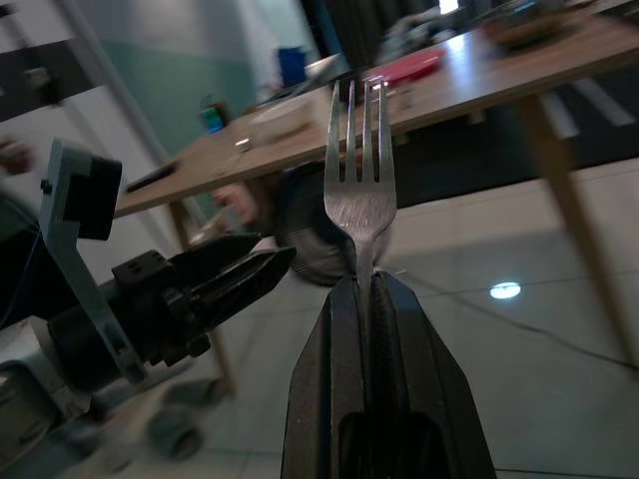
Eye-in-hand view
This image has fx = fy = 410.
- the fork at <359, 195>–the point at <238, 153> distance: 82cm.
